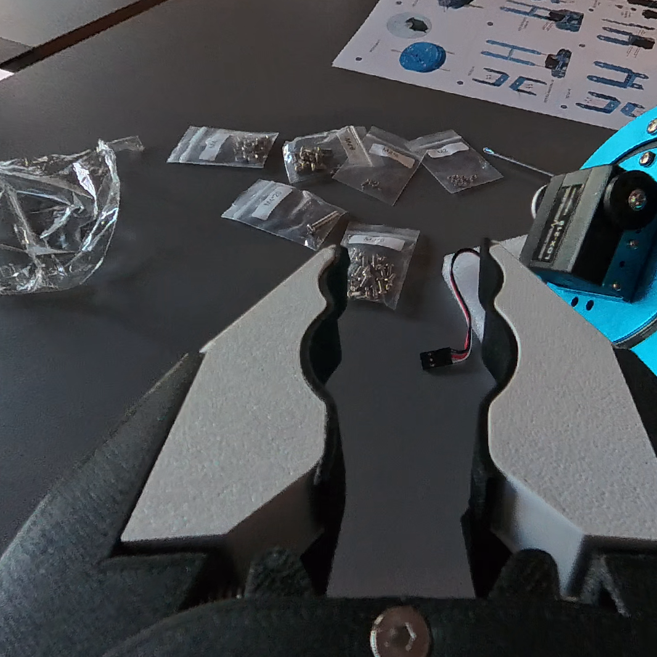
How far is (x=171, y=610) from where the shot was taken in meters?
0.063

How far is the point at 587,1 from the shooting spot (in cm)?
46.4

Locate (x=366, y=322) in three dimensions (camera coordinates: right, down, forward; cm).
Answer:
(2.1, -0.5, 24.2)

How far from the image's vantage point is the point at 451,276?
0.235 meters

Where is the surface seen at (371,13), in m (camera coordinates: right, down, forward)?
(0.044, -0.294, 0.438)

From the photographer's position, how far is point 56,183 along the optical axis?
31.0 centimetres

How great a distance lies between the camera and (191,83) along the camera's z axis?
0.389 metres

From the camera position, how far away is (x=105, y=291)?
0.266 metres

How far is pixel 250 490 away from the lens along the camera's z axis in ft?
0.243

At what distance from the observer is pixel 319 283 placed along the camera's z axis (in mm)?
115

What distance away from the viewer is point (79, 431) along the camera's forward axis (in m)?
0.222

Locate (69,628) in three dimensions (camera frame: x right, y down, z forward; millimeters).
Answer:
(-27, 32, 64)
